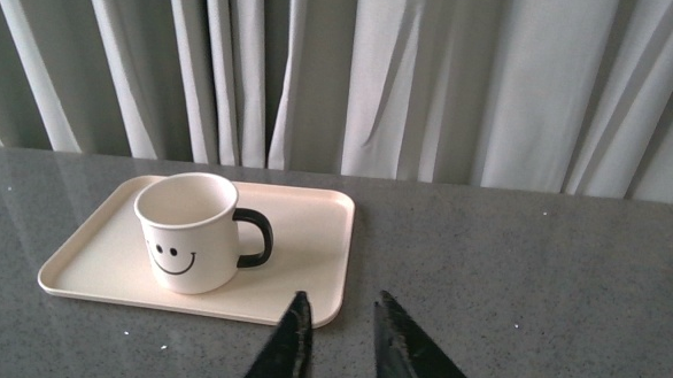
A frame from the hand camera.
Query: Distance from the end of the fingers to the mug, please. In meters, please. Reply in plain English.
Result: The distance separating the mug from the fingertips is 0.414 m.
